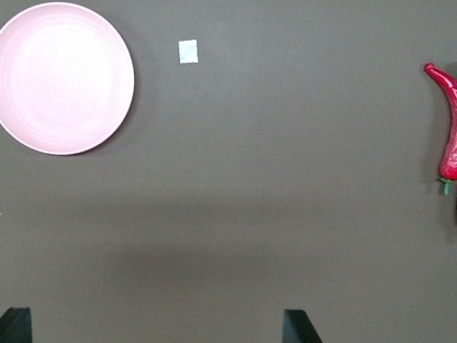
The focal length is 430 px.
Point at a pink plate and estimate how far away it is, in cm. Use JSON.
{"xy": [58, 69], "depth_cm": 57.4}
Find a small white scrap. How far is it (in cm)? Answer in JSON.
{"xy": [188, 47], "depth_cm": 57.2}
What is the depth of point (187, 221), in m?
0.594
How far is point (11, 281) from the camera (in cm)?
60.9
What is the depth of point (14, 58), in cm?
57.2
